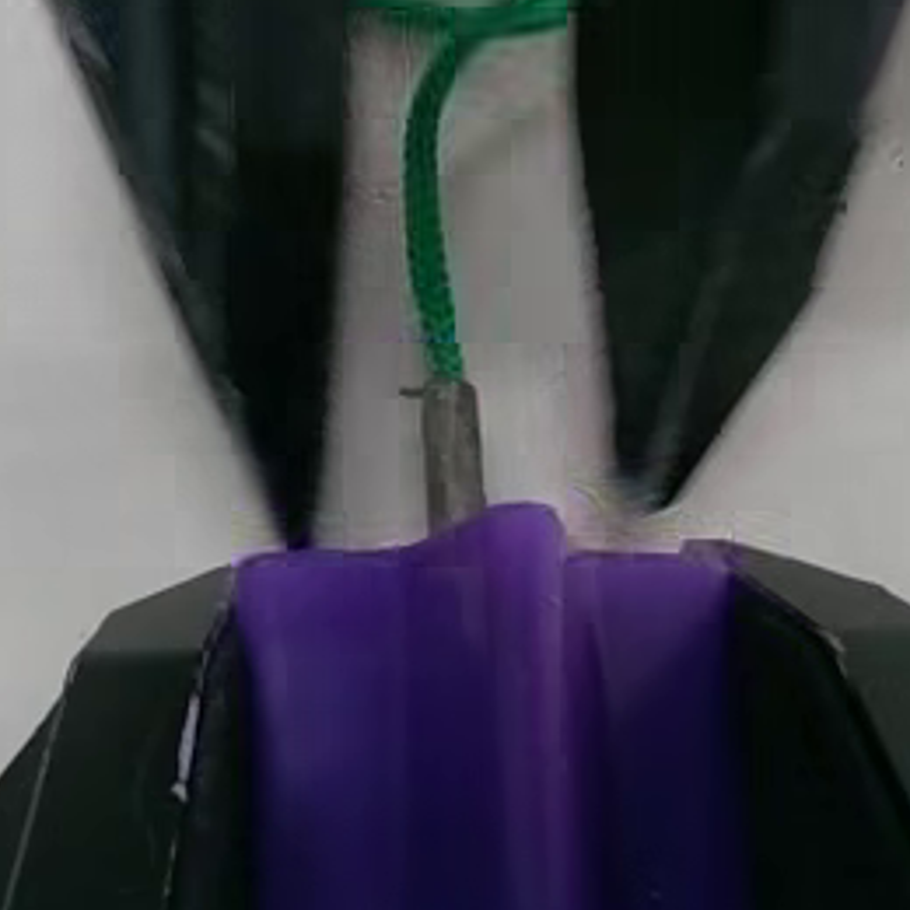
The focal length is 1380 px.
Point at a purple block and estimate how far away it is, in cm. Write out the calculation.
Pixel: (491, 771)
Edges: (258, 783), (730, 759)
Span in pixels = √((730 - 258)² + (783 - 759)²) = 473 px
True span ≈ 2.9 cm
Depth = focal length × true span / span in pixels = 1380 × 2.9 / 473 = 8.5 cm
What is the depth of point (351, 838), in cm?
8.2
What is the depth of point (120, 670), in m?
0.076
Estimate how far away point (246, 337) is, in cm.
8.8
